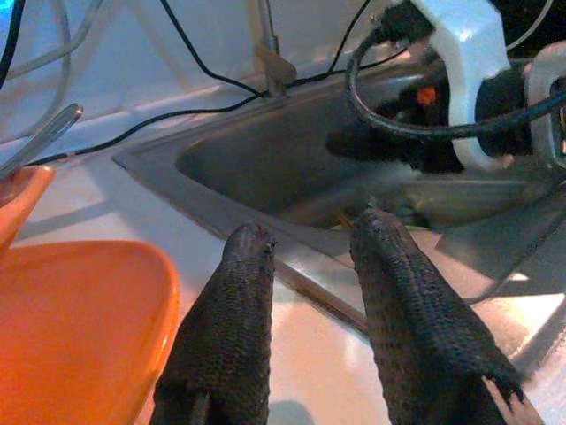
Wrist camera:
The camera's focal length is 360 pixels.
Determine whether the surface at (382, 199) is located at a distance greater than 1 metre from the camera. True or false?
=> False
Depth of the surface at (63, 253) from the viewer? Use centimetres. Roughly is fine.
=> Approx. 18 centimetres
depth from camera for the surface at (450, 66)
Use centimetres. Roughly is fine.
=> Approx. 19 centimetres
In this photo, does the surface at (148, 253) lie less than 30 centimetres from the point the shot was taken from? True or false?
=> True
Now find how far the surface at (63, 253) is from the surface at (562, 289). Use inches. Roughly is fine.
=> Approx. 9 inches
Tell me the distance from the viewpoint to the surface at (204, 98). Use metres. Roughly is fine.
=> Approx. 0.51 metres
